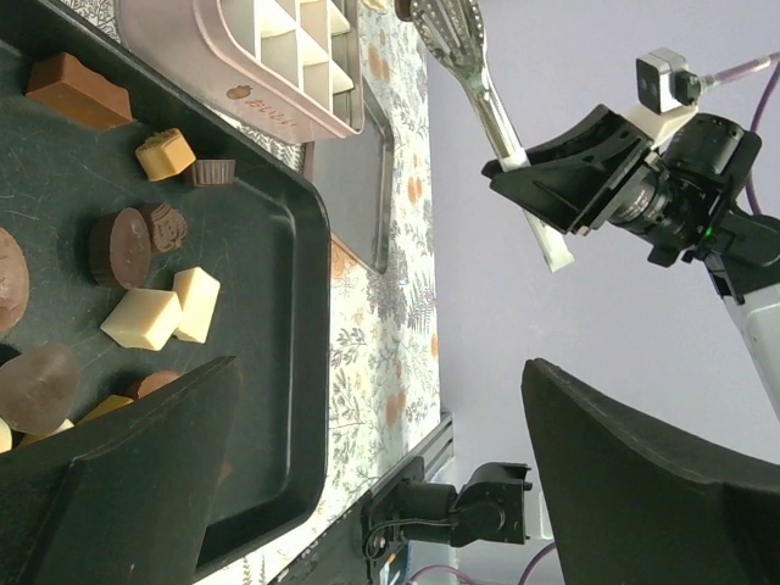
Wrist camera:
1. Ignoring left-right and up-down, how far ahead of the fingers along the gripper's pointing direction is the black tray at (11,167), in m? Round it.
0.09m
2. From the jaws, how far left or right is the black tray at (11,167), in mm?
left 144mm
